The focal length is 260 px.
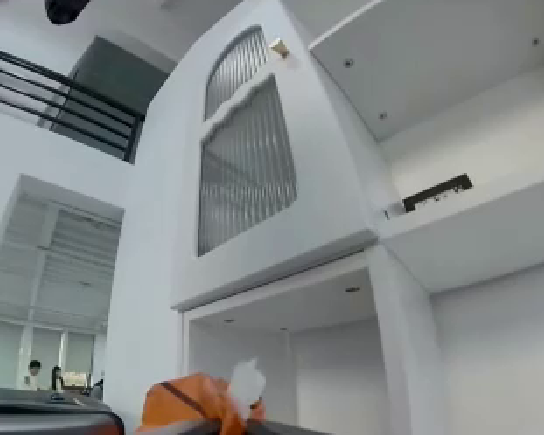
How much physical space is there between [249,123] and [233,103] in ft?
0.260

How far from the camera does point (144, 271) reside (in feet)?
3.717

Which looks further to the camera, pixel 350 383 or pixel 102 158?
pixel 102 158

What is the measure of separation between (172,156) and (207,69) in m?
0.866

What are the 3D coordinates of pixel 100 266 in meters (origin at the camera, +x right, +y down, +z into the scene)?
(-2.021, 0.504, 2.696)

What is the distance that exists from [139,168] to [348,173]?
203.9 centimetres

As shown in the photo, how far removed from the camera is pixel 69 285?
2.957 m

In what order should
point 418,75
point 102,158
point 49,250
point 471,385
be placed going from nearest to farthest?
1. point 471,385
2. point 418,75
3. point 102,158
4. point 49,250

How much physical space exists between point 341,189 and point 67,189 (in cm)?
194.4

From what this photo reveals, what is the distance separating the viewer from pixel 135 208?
5.263 ft

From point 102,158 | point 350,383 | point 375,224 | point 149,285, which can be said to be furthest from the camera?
point 102,158

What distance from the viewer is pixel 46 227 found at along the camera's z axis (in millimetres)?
1924

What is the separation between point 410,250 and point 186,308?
281 millimetres

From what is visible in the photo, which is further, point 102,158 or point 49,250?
point 49,250

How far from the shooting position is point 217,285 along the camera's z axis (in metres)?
0.288

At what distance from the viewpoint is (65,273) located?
105.67 inches

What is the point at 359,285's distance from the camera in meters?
0.240

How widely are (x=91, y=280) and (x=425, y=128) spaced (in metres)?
3.746

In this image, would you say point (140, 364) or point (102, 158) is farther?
point (102, 158)

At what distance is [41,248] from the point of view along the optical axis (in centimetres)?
213.4

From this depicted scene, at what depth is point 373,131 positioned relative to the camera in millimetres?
508

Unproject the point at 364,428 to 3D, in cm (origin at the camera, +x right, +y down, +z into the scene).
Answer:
(15.0, 30.4, 30.5)

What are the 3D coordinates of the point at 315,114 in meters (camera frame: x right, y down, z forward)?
(0.047, -0.110, 0.284)
